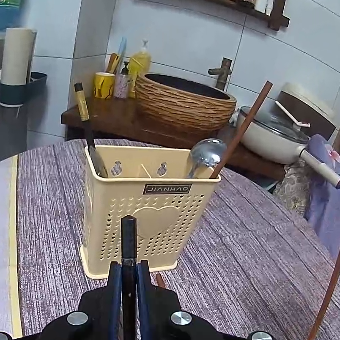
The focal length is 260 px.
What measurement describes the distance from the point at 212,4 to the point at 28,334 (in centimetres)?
127.8

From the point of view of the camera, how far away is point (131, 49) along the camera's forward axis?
1111 mm

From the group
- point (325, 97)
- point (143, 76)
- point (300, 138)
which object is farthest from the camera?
point (325, 97)

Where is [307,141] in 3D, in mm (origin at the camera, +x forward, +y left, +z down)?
(842, -502, -116)

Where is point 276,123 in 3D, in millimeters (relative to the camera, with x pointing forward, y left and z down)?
(855, -378, -171)

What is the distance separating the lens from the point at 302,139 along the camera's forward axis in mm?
810

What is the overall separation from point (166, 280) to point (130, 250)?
0.239m

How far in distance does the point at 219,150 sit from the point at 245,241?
21.6cm

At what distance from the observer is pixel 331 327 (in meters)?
0.311

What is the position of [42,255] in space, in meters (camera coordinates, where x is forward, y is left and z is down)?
(0.299, 0.168, 0.111)

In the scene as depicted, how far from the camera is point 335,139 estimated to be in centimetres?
124.0

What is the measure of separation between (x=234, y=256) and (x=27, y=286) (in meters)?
0.317

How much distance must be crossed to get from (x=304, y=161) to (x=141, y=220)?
28.54 inches

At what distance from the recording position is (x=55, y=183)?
437mm

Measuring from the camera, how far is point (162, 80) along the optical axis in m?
1.052

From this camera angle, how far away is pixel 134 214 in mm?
259

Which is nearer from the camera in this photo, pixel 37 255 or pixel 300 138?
pixel 37 255

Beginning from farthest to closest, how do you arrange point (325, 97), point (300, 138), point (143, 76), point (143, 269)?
point (325, 97)
point (143, 76)
point (300, 138)
point (143, 269)

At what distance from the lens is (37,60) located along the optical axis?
0.764 meters

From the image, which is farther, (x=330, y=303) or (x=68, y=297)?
(x=330, y=303)

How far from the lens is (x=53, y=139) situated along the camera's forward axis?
0.903 meters

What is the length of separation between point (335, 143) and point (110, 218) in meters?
1.418

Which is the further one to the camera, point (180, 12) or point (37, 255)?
point (180, 12)
